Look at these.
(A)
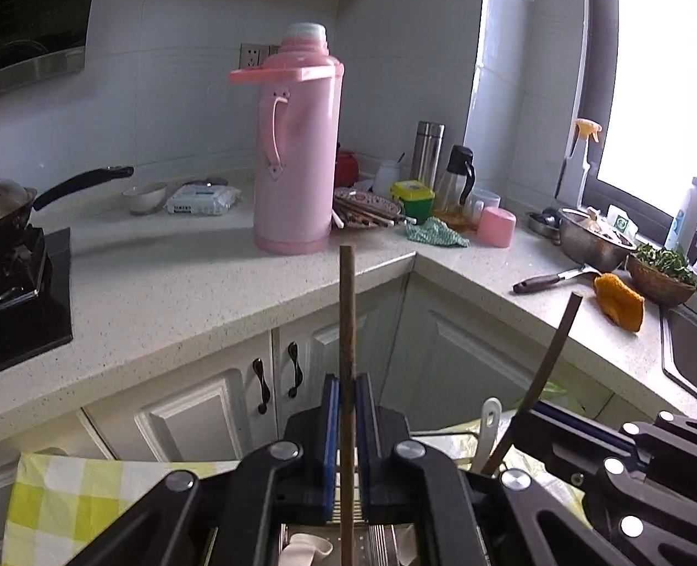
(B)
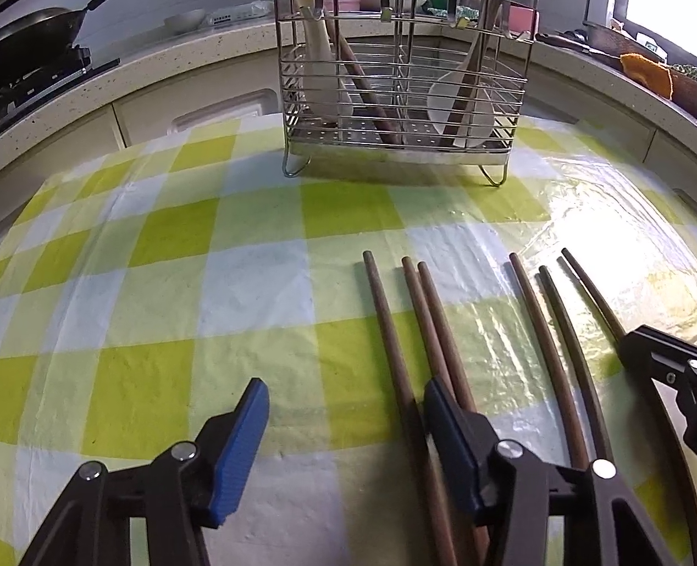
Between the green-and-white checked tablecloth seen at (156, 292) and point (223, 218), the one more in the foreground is the green-and-white checked tablecloth seen at (156, 292).
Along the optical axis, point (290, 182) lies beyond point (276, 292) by 2.7 inches.
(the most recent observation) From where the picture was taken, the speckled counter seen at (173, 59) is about 12.2 inches away.
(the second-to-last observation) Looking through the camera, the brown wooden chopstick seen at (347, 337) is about 4.8 inches away.
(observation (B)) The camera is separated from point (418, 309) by 6.0 inches.
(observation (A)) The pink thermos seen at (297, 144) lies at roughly 18.1 inches from the camera.
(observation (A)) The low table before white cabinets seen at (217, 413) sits 18.8 inches from the camera.
